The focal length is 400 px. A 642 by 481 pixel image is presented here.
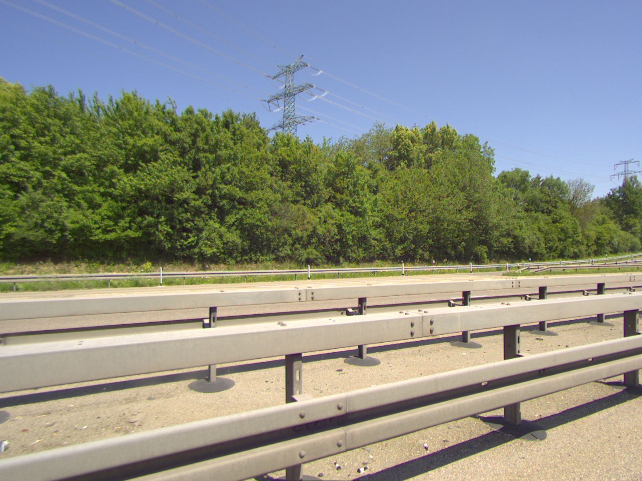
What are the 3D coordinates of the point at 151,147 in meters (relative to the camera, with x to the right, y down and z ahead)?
(-11.53, -6.10, 27.32)

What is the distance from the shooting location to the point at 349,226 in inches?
1461

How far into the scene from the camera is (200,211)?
2900 centimetres

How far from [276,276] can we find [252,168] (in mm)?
9742

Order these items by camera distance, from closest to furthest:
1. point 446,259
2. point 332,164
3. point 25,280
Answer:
1. point 25,280
2. point 332,164
3. point 446,259

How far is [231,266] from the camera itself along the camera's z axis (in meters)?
30.0

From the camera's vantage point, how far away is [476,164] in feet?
156

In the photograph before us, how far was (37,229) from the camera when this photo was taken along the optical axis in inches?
922

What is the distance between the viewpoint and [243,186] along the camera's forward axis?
110 ft

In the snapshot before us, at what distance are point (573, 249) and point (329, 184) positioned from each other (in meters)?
52.1

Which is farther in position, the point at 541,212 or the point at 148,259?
the point at 541,212

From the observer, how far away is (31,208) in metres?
23.6

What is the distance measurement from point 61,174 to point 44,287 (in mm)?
22122

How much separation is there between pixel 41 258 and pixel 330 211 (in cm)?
2196

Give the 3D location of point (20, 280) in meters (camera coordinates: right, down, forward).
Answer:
(-4.70, 0.61, 6.33)

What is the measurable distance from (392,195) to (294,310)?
3256 cm

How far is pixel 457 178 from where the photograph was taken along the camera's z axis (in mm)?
46594

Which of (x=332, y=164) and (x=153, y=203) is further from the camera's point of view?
(x=332, y=164)

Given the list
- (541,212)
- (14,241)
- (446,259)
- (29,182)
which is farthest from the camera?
(541,212)

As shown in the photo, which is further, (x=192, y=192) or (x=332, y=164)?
(x=332, y=164)

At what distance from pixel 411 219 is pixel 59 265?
30.6m

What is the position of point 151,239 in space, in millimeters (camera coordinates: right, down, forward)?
(-11564, -91, 27324)

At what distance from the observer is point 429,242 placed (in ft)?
152
